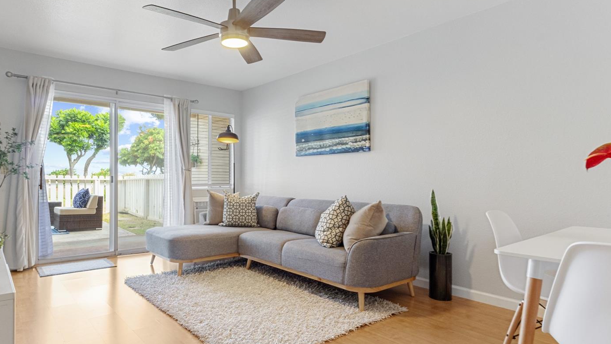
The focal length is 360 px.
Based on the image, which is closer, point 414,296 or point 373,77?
point 414,296

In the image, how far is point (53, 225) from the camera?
4.52 m

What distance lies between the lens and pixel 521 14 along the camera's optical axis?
2922mm

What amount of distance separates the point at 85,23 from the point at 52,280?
254 centimetres

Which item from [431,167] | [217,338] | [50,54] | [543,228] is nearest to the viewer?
[217,338]

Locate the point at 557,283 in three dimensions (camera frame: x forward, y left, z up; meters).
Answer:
(1.22, -0.86, -0.38)

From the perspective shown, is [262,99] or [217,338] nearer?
[217,338]

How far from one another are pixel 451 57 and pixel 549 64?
0.81 meters

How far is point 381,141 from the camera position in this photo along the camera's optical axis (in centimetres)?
392

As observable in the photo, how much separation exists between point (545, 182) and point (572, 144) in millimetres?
323

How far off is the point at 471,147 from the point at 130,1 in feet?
10.2

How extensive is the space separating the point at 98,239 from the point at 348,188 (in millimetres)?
3438

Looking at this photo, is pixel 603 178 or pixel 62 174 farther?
pixel 62 174

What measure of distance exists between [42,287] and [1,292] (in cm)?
241

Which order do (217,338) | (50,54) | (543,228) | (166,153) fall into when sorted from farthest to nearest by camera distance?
(166,153)
(50,54)
(543,228)
(217,338)

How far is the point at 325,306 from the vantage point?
287cm

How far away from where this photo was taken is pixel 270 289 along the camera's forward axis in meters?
3.28

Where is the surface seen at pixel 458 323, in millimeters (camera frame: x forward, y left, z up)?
(2612, -1106, -1093)

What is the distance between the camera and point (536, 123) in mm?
2816

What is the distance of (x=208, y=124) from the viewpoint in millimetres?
5837

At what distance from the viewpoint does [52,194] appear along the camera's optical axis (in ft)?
14.8

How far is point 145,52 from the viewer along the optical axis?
4210mm

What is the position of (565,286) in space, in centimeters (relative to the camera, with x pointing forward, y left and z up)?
(120, -87, -38)
